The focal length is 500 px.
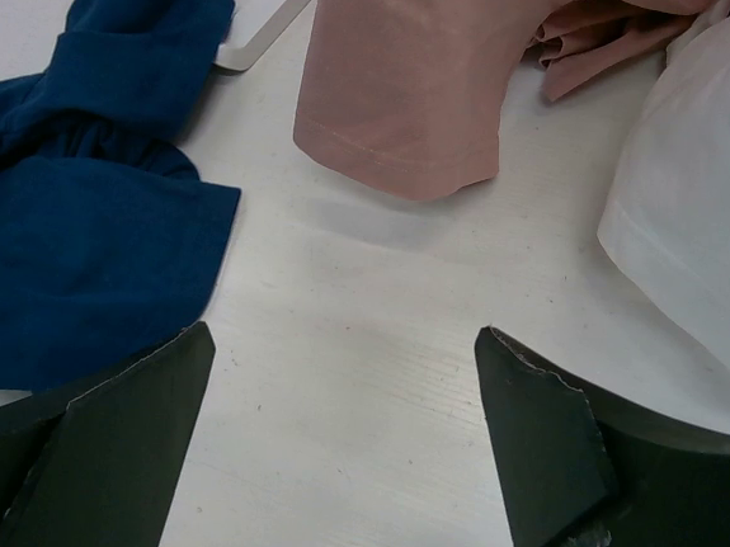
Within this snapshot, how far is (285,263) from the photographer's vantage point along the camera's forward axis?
0.330 meters

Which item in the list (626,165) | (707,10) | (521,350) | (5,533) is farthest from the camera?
(707,10)

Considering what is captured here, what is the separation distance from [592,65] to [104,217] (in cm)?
32.2

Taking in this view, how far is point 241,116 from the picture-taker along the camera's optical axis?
1.247 feet

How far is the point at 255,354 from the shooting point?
310 mm

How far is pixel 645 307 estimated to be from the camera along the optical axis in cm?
28.3

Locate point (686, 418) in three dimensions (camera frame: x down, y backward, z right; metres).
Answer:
(0.077, -0.259, 0.170)

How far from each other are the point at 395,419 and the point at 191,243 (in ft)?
0.573

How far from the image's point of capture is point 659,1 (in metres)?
0.283

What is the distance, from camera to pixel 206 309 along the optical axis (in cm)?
32.6

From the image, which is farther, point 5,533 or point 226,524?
point 226,524

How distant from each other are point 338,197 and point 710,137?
0.704 ft

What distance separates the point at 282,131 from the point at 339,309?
0.147 metres

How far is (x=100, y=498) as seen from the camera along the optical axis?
87 millimetres

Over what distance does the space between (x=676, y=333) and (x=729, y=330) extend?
0.070 meters

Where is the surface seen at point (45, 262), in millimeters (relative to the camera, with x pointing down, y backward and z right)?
(-7, -296, -192)

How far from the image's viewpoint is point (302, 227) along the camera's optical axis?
337 mm

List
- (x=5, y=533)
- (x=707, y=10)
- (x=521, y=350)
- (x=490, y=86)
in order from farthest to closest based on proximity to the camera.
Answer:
(x=707, y=10)
(x=490, y=86)
(x=521, y=350)
(x=5, y=533)

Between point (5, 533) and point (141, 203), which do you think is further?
point (141, 203)

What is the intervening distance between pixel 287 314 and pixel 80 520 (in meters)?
0.236

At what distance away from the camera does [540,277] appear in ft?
0.982

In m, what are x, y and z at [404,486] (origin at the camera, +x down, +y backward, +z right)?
(0.117, -0.269, 0.021)

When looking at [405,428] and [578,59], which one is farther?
[578,59]
